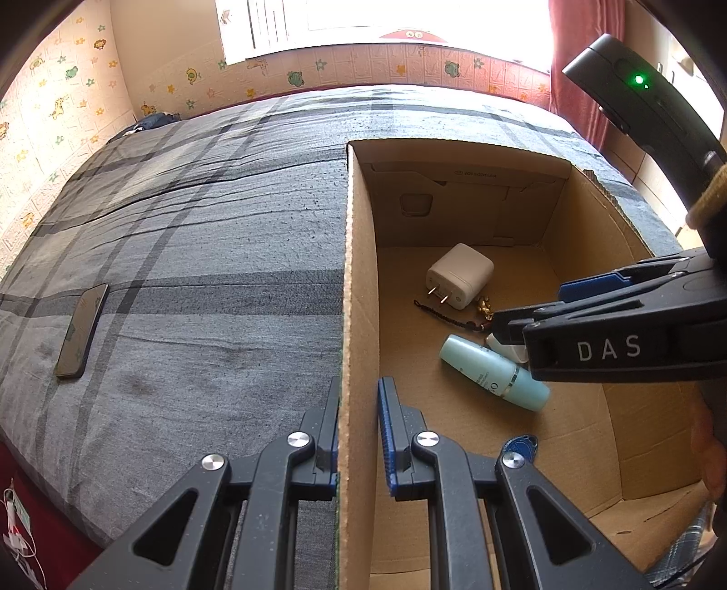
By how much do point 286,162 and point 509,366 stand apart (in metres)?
0.451

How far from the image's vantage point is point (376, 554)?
0.126m

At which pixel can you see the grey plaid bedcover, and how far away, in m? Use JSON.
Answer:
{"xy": [204, 250], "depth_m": 0.300}

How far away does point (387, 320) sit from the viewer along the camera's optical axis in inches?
8.87

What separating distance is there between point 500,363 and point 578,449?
0.104 metres

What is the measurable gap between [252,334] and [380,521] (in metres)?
0.176

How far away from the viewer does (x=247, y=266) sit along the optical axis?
0.276 metres

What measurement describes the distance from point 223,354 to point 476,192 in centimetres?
26.5

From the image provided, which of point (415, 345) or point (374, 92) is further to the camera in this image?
point (374, 92)

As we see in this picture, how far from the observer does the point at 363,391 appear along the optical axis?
9.8 cm

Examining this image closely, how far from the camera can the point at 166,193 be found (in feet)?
1.360

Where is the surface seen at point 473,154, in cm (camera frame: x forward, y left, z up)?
(19.1, -9.6, 13.4)

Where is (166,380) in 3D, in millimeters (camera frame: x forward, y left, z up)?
(199, 169, -58)

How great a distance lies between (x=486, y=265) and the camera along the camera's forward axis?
221mm

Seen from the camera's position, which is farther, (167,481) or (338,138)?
(338,138)

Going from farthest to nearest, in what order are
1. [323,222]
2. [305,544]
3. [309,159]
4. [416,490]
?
[309,159]
[323,222]
[305,544]
[416,490]

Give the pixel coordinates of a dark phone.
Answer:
(82, 331)

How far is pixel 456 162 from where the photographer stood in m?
0.200

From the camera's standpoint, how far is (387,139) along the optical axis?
187 mm
